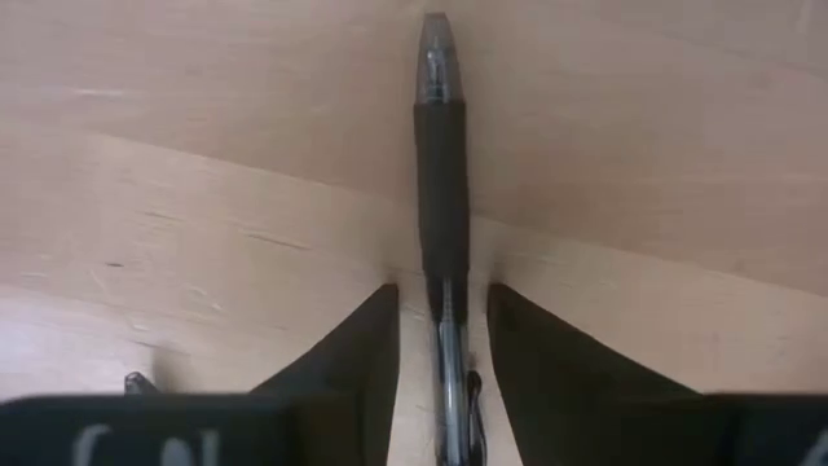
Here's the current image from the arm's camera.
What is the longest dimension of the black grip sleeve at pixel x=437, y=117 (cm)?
I make the black grip sleeve at pixel x=437, y=117 about 3.7 centimeters.
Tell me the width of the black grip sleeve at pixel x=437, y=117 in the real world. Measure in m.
I'd say 0.010 meters.
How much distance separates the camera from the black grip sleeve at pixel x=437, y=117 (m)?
0.080 meters from the camera.
